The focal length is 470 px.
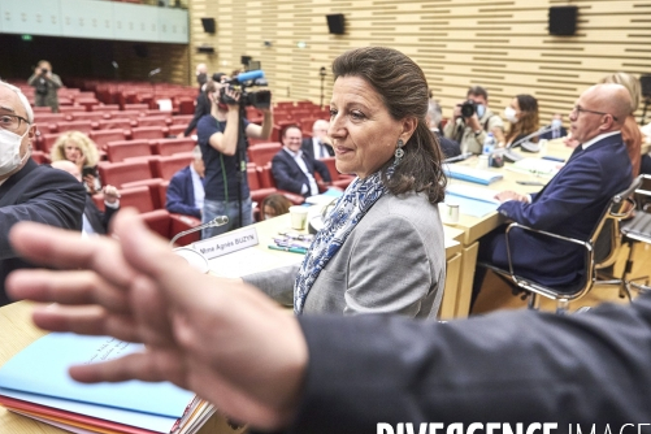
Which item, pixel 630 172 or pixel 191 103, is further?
pixel 191 103

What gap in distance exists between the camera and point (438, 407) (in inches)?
14.0

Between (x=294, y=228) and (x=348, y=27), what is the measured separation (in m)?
11.2

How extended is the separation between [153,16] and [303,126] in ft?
33.4

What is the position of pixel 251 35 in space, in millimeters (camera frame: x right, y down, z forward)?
(-2393, -5864, 15033)

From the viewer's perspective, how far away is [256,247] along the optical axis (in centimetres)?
205

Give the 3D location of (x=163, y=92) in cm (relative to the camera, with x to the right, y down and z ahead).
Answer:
(-501, -384, 1440)

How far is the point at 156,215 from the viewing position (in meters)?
4.00

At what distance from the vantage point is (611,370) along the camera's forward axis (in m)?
0.39

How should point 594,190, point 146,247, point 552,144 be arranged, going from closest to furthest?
point 146,247 → point 594,190 → point 552,144

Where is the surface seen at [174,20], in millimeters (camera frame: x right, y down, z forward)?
(-5339, -6980, 16457)

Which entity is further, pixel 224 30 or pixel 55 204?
pixel 224 30

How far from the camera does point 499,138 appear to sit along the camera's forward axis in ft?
20.8

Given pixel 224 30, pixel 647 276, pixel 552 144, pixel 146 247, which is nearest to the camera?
pixel 146 247

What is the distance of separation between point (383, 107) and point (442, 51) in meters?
10.1

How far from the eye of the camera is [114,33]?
49.7 ft

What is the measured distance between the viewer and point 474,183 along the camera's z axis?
3.52 meters

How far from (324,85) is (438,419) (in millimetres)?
13738

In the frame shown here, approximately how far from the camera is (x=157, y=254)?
12.8 inches

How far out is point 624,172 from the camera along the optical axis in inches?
105

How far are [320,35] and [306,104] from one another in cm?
238

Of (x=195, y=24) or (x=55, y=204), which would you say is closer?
(x=55, y=204)

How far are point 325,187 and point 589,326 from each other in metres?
4.85
